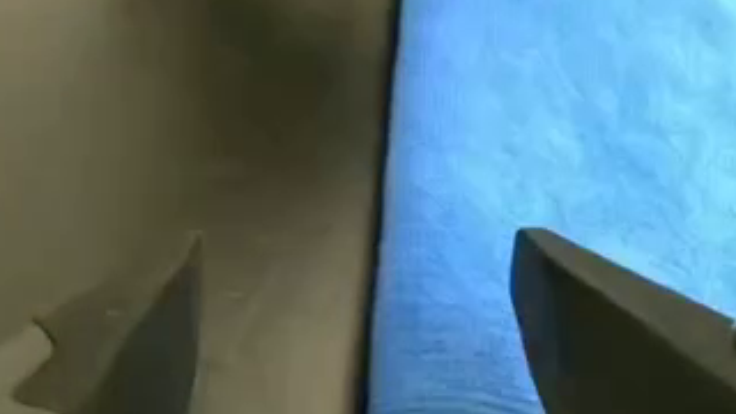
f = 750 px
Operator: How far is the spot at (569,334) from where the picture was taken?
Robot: 9.3 cm
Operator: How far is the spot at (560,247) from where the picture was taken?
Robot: 10.2 cm
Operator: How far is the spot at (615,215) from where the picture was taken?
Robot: 16.6 cm
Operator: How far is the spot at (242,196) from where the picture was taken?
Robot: 15.9 cm
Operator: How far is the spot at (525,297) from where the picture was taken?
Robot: 10.6 cm
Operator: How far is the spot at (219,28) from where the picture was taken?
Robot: 18.3 cm
